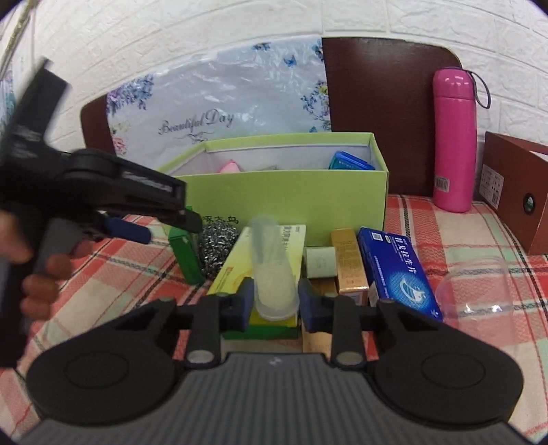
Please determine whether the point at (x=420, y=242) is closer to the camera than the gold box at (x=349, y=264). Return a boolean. False
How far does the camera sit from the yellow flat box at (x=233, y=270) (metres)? 0.199 m.
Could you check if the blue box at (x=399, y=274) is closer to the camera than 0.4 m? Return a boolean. True
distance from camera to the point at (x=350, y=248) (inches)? 8.8 in.
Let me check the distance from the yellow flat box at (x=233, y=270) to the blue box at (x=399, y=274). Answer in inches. 5.4 in.
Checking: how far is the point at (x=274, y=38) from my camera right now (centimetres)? 33.4 cm.
